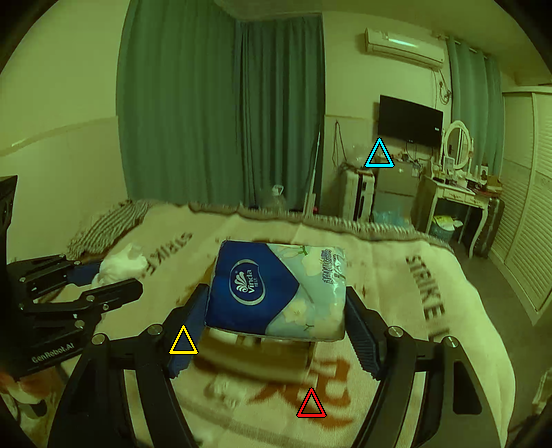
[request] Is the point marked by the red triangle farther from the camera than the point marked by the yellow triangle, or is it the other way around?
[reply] the point marked by the red triangle
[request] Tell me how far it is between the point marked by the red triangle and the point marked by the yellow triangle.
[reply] 29.4 centimeters
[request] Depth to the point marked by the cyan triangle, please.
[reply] 176.2 centimeters
